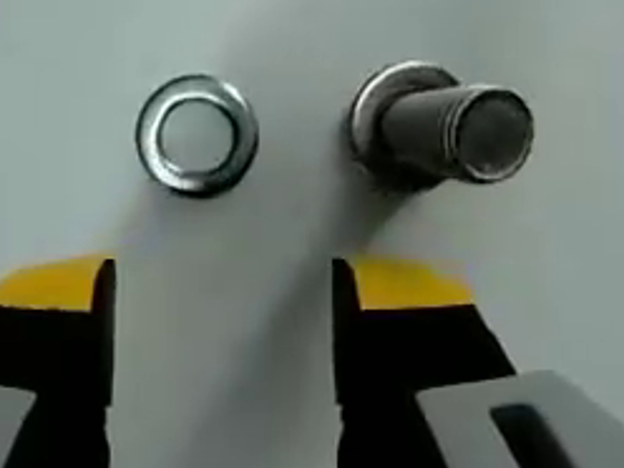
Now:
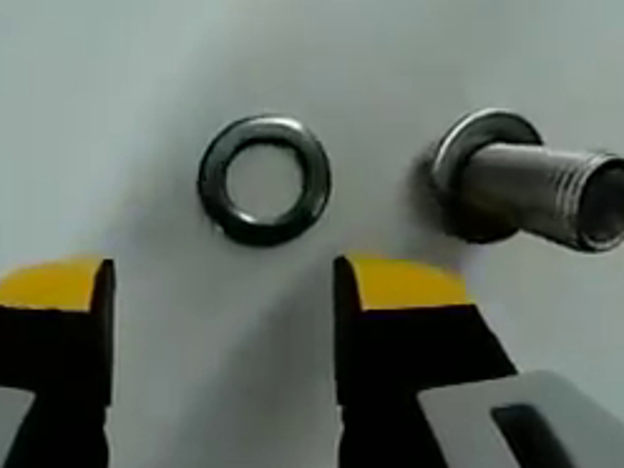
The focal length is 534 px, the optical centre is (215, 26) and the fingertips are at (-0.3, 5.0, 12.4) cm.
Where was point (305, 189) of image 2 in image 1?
[235, 146]
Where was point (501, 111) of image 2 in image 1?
[421, 65]
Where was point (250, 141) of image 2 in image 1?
[180, 101]
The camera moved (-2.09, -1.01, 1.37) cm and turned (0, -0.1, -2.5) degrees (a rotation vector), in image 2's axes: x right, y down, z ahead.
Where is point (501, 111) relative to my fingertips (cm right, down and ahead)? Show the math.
Same point in image 1: (421, 65)
Lens distortion: too large to triangulate
Depth ≈ 13.1 cm
Right of the camera ≈ 7.9 cm
Down from the camera ≈ 2.4 cm
Offset = (right, down, depth) - fingertips = (7.9, 2.4, 13.1) - (-0.3, 5.0, 12.4) = (8.2, -2.6, 0.7) cm
Between the fingers? no
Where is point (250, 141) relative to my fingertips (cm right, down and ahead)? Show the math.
Same point in image 1: (180, 101)
Lens distortion: small
Corrected for the turn = (180, 101) rotated by (0, 0.1, 2.5) degrees = (178, 99)
Parallax in x = 178 - 250 = -72 px
Pixels from centre = 178 - 215 = -37 px
Depth = (focal length × move right - pixels from centre × move ahead) / parallax = (534 × (-2.09) - (-37) × 1.37) / (-72) = (-1116.06 - (-50.69)) / (-72) = -1065.37 / (-72) = 14.8 cm
Right of the camera = (x - centre x) × depth / focal length = (250 - 215) × 14.8 / 534 = 1.0 cm
Down from the camera = (y - centre y) × depth / focal length = (141 - 26) × 14.8 / 534 = 3.2 cm
Offset = (right, down, depth) - fingertips = (1.0, 3.2, 14.8) - (-0.3, 5.0, 12.4) = (1.3, -1.8, 2.4) cm
Between the fingers? no
